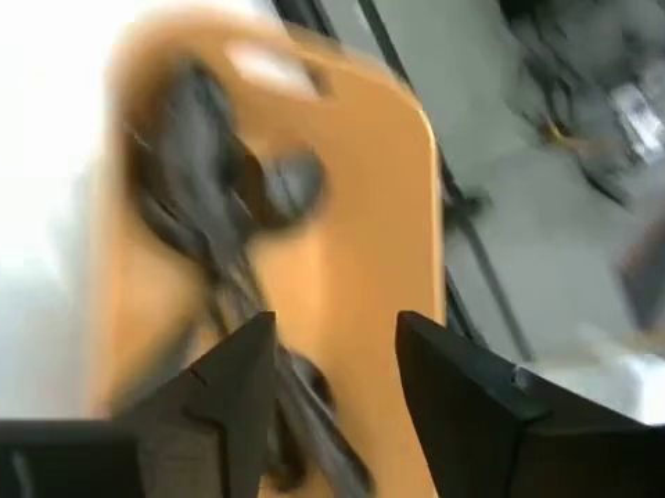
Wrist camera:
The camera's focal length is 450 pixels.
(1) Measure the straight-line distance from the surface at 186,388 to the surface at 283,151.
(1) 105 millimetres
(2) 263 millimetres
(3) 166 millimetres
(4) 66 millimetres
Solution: (3) 166 millimetres
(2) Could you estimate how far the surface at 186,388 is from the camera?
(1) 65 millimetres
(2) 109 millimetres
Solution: (1) 65 millimetres
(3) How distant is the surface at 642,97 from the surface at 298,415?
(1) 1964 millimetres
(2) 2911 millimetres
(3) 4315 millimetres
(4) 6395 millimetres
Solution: (2) 2911 millimetres
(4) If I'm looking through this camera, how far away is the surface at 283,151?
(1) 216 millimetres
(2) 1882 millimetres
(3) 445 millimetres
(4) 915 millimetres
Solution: (1) 216 millimetres
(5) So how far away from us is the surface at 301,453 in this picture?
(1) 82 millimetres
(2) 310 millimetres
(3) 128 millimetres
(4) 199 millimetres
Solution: (4) 199 millimetres
